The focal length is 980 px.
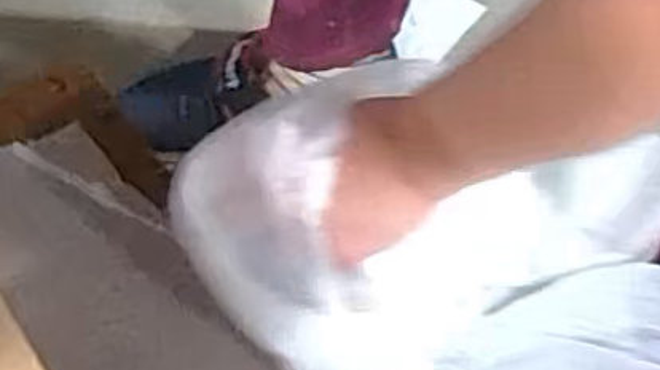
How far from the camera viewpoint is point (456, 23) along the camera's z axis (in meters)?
0.932

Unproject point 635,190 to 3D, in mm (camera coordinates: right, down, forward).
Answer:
(159, 3, 498)

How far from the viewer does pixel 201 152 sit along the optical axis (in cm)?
50.0

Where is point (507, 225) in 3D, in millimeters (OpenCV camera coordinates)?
(92, 21, 501)

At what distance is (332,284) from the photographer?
498 millimetres

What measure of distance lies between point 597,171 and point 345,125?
138 mm

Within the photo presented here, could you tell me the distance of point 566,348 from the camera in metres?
0.524

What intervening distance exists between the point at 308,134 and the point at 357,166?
30 mm

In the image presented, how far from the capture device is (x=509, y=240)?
19.78 inches

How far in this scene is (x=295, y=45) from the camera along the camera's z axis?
0.763 m

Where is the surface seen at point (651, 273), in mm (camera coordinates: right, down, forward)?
(182, 50, 540)

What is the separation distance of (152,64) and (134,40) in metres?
0.036

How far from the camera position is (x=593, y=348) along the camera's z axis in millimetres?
526

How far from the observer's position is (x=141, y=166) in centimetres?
62.6

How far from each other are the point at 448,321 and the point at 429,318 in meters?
0.012

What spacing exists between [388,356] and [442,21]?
0.492m

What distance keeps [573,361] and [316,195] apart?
0.581 ft

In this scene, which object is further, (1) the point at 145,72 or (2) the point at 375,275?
(1) the point at 145,72

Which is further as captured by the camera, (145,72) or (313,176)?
(145,72)

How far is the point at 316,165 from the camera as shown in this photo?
0.461 m
